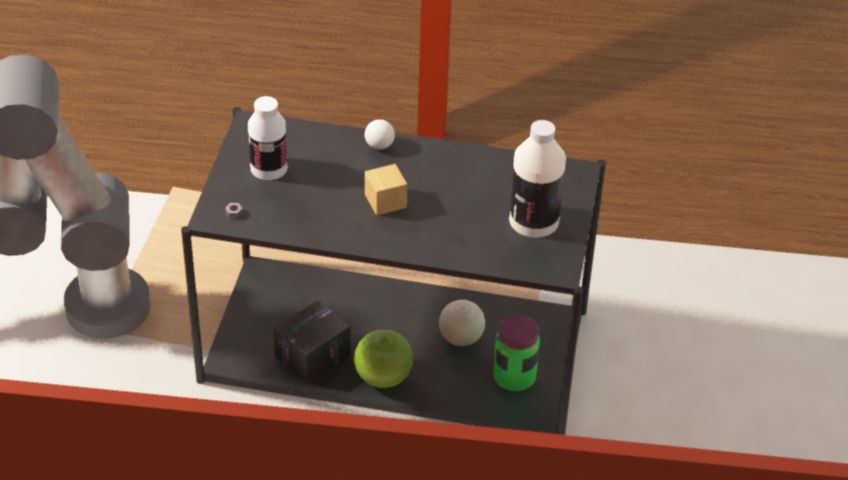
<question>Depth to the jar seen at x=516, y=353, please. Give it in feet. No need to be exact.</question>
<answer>8 ft.</answer>
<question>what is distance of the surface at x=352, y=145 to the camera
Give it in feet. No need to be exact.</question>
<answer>8 ft.</answer>
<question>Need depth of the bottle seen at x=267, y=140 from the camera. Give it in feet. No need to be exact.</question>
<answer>8 ft.</answer>
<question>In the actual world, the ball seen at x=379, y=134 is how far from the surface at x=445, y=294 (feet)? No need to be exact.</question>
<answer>1 ft.</answer>
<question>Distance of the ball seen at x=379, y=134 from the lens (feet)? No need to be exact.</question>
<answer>8 ft.</answer>
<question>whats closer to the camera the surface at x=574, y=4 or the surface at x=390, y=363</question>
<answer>The surface at x=390, y=363.</answer>
